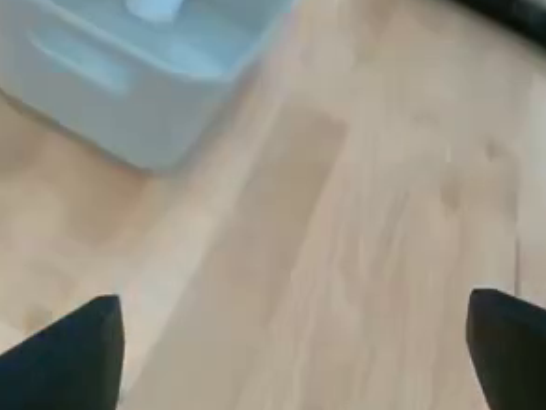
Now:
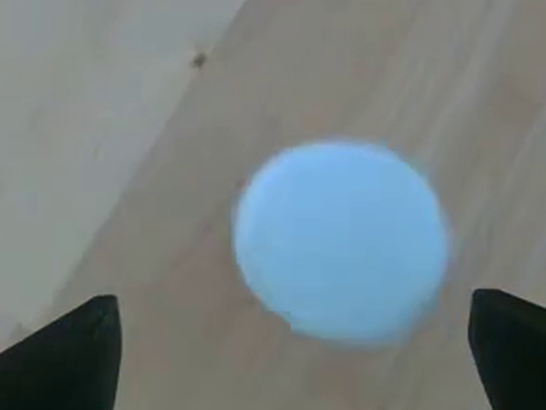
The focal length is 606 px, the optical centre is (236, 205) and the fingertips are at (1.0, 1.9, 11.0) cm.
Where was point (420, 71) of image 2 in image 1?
[258, 399]
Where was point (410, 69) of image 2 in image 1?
[252, 399]
